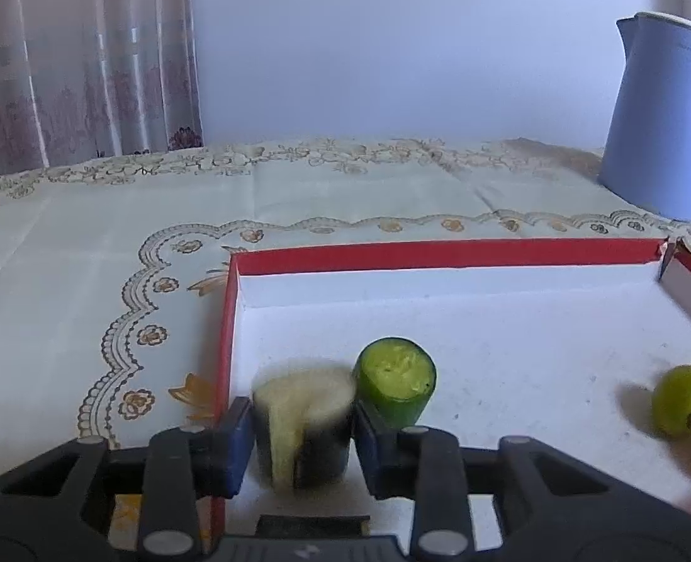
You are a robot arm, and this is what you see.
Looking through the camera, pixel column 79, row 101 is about 77.7 cm away.
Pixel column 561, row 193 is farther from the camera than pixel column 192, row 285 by 18.1 cm.
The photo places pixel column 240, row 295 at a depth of 24.5 cm.
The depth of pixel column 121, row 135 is 100.7 cm.
